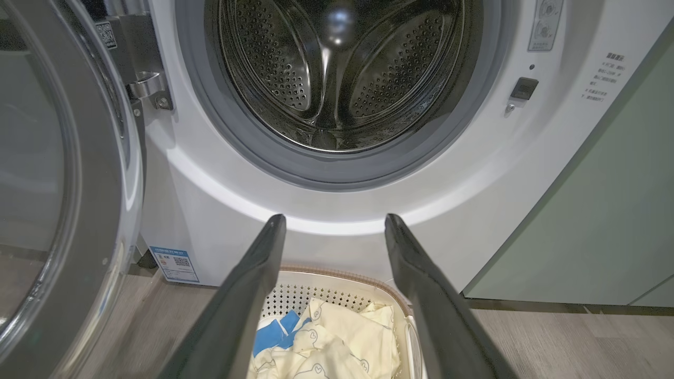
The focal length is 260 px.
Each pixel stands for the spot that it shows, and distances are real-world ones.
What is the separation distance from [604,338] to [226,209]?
2.938 ft

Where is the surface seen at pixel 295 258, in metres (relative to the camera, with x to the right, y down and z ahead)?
(-0.070, 0.129, 0.449)

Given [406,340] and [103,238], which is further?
[406,340]

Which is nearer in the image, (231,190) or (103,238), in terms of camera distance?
(103,238)

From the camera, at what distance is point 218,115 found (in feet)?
1.006

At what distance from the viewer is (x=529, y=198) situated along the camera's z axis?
1.137ft

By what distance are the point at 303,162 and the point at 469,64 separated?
0.231 meters

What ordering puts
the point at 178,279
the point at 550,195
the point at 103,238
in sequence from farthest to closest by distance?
the point at 178,279 > the point at 550,195 > the point at 103,238

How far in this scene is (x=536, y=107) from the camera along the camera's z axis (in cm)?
27.8

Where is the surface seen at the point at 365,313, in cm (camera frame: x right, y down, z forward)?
(4.9, 21.1, 41.7)

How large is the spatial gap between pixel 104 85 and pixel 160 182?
254 millimetres

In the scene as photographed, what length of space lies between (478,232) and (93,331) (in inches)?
17.67

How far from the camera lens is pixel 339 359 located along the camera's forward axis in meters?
0.346

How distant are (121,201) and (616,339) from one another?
99.1cm

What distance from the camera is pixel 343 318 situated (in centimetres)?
41.6

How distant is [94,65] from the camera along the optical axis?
12.6 centimetres

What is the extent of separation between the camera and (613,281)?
19.04 inches

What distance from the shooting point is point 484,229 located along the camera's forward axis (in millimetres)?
389

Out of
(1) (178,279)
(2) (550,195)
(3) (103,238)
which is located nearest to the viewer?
(3) (103,238)

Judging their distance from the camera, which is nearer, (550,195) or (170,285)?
(550,195)

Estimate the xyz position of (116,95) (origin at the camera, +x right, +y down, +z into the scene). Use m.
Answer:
(-0.123, -0.050, 0.139)

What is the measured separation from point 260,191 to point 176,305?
0.368 metres

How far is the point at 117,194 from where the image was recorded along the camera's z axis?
0.170 m
